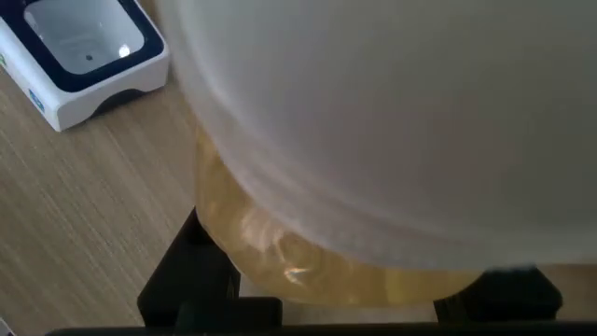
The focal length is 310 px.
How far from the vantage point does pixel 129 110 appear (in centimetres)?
30.2

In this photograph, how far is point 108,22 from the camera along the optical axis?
25.3 cm

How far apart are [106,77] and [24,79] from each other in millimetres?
60

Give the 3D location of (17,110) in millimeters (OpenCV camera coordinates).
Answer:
(-239, -48, 257)

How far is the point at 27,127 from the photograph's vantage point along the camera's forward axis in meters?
0.258

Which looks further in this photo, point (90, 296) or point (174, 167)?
point (174, 167)

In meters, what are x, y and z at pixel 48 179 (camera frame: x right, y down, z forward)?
(-0.212, 0.011, 0.256)

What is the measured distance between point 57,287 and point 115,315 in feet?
0.165

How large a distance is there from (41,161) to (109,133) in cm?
5.7

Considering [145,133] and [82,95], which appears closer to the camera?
[82,95]

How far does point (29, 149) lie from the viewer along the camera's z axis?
255 mm

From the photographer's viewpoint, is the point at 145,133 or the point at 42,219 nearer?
the point at 42,219

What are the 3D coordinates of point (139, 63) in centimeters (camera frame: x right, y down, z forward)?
(-13.2, -8.7, 25.2)

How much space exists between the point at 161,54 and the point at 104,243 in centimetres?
17.1

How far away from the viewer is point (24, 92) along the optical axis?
26.2 centimetres

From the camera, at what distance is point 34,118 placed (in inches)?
10.33

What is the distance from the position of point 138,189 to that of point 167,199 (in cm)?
2.7

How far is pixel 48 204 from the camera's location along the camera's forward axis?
0.828 ft

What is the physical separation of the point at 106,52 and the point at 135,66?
26mm

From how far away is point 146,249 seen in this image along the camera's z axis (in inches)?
11.01

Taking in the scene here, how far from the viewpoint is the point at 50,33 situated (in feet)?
0.769
